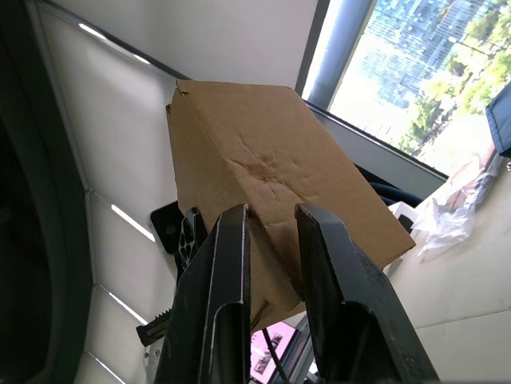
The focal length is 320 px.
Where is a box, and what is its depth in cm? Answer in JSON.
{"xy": [271, 151], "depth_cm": 12.8}
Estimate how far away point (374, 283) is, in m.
0.065
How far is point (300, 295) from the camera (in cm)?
9.4
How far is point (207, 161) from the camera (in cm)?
12.7
